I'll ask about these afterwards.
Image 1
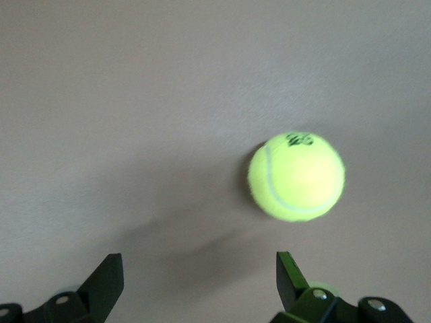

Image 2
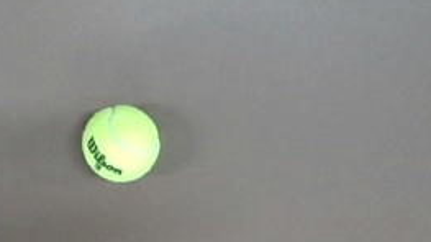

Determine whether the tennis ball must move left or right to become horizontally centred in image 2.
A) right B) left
A
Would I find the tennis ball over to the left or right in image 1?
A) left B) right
B
